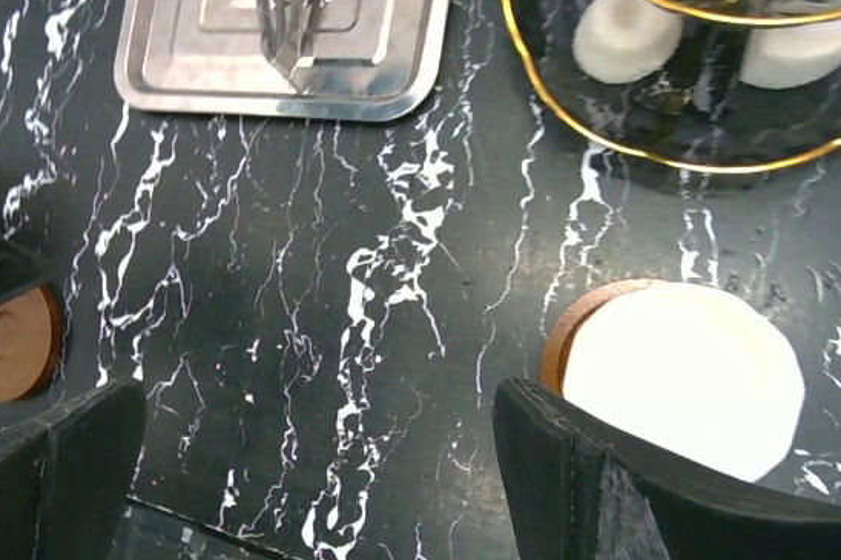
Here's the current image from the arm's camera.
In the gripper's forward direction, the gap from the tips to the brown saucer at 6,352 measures 217 millimeters.
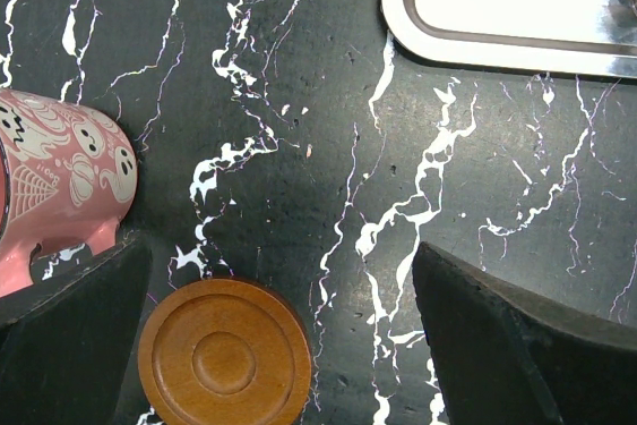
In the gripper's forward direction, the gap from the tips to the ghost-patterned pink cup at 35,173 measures 38 millimeters.
